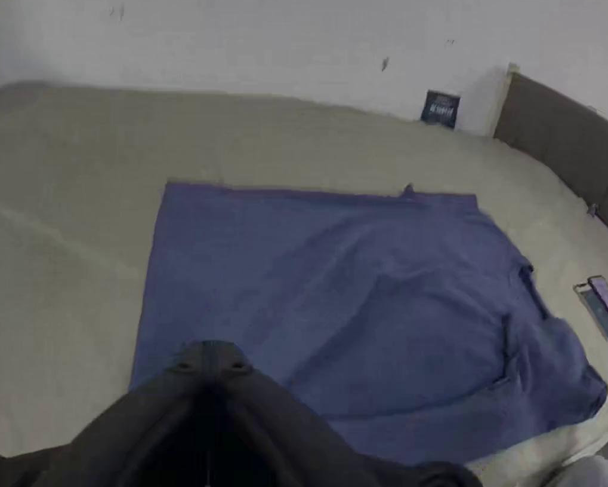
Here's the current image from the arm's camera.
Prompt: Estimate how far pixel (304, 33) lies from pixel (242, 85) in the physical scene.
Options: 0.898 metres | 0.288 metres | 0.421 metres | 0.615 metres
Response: 0.288 metres

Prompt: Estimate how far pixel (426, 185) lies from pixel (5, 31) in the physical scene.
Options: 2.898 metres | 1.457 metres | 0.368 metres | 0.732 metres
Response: 1.457 metres

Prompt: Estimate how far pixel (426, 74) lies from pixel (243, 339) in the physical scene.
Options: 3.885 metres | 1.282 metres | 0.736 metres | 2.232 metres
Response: 1.282 metres

